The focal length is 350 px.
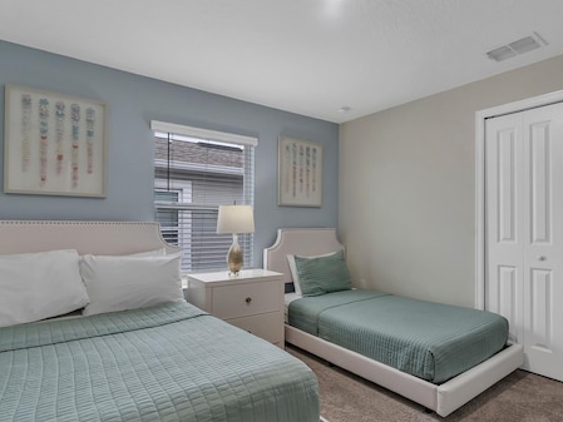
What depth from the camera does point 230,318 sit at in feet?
8.93

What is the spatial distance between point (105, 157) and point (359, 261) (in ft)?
8.61

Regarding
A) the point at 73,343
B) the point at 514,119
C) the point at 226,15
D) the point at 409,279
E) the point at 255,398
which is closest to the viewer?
the point at 255,398

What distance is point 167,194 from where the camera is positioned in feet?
10.3

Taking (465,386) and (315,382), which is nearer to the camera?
(315,382)

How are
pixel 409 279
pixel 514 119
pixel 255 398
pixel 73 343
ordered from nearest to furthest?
pixel 255 398 → pixel 73 343 → pixel 514 119 → pixel 409 279

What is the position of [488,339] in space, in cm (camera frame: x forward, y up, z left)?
(218, -88, -141)

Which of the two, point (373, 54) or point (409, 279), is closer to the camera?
point (373, 54)

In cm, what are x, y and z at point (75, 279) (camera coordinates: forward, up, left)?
(222, -42, 121)

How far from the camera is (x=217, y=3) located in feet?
6.59

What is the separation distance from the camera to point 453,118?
2970 mm

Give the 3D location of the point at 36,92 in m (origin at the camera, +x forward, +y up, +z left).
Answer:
(2.62, 0.80, 1.63)

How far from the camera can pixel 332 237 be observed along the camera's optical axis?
3.98m

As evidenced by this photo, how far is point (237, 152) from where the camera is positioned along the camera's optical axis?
11.6 feet

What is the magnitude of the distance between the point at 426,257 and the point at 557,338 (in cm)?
118

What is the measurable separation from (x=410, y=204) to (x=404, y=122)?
83cm

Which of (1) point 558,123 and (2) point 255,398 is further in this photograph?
(1) point 558,123

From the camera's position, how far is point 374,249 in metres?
3.68

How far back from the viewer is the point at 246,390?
4.10ft

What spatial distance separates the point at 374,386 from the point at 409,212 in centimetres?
170

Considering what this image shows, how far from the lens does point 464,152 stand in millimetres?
2869

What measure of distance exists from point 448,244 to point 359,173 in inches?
52.6

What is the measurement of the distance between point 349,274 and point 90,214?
236cm
